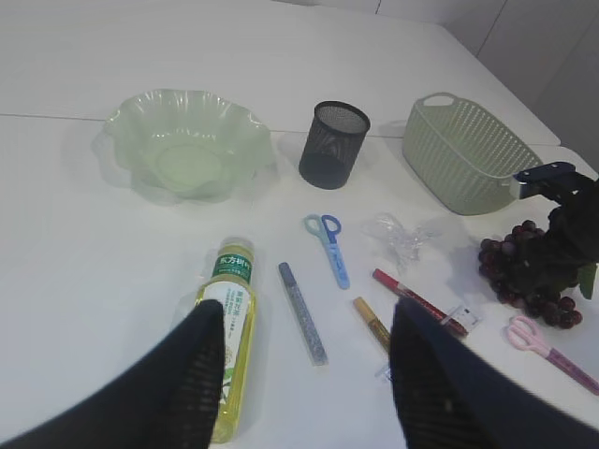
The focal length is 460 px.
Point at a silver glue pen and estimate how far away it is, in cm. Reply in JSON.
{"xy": [299, 300], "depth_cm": 51.8}
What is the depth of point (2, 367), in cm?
40.3
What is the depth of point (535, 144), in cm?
96.1
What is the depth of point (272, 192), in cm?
65.2
